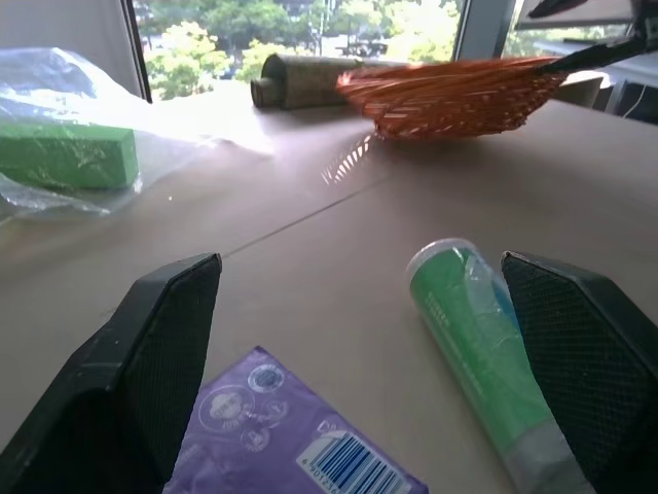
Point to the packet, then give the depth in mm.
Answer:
(289, 442), 136 mm

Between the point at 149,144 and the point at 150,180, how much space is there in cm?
3.8

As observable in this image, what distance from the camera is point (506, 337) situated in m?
0.19

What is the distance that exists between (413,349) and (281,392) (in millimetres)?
115

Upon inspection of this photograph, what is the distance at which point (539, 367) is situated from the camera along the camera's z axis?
0.09 meters

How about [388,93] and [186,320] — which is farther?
[388,93]

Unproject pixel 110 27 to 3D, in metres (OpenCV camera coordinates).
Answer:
(-0.382, -0.387, 0.698)

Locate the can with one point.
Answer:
(484, 360)

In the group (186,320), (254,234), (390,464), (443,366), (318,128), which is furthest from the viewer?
(318,128)

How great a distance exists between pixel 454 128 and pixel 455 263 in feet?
0.93

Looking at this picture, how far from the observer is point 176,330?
73 millimetres

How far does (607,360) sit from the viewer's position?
6.6 centimetres

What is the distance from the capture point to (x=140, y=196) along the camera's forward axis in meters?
0.39

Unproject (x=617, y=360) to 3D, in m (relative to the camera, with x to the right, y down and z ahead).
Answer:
(0.046, 0.018, 0.063)

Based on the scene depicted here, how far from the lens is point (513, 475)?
0.17 metres

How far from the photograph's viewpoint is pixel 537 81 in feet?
1.46

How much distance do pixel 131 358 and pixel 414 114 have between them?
1.417 ft

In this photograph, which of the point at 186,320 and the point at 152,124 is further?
the point at 152,124

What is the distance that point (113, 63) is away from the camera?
71.7 centimetres
